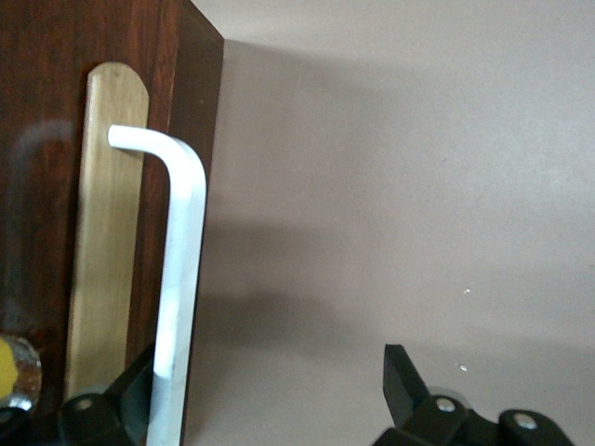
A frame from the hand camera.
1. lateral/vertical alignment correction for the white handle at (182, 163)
Left 3.0cm; up 8.7cm.
